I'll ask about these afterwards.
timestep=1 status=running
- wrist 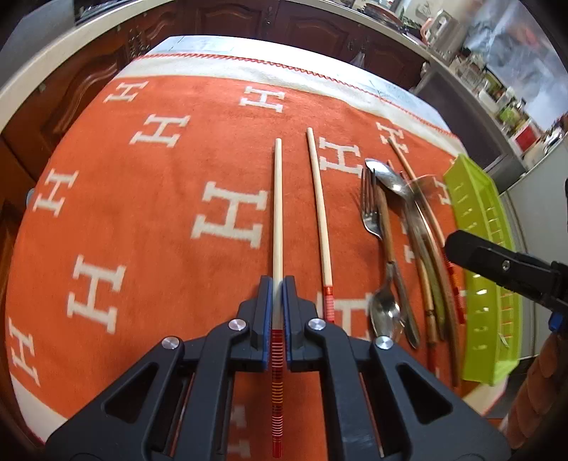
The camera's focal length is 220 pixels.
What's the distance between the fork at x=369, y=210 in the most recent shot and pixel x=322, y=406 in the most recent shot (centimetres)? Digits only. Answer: 16.1
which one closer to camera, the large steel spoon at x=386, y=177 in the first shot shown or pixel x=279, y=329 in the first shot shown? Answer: pixel x=279, y=329 in the first shot shown
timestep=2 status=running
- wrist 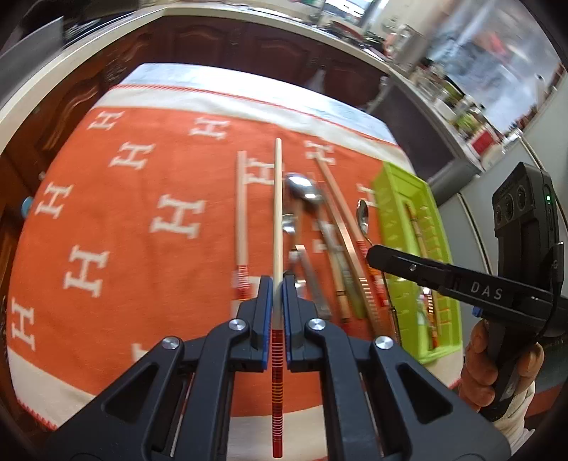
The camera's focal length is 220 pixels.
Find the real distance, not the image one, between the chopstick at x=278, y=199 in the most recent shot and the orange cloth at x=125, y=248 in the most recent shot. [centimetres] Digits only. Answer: 15.2
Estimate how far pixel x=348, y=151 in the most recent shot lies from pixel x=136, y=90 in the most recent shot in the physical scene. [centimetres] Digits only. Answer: 40.6
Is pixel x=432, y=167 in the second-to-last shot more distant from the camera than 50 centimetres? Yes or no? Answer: no
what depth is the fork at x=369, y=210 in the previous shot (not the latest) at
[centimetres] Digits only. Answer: 17.9
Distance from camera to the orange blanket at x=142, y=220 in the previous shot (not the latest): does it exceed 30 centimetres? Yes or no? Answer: no
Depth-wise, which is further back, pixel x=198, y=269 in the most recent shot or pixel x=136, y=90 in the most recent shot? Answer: pixel x=136, y=90 in the most recent shot
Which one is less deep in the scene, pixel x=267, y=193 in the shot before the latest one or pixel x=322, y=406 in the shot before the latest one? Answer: pixel x=322, y=406 in the shot before the latest one
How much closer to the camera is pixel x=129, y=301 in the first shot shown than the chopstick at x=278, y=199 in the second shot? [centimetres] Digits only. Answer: 4.8
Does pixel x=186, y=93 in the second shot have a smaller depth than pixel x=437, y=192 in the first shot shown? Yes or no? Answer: no
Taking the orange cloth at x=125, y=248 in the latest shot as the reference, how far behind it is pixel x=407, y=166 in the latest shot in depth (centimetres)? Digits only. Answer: 26.7
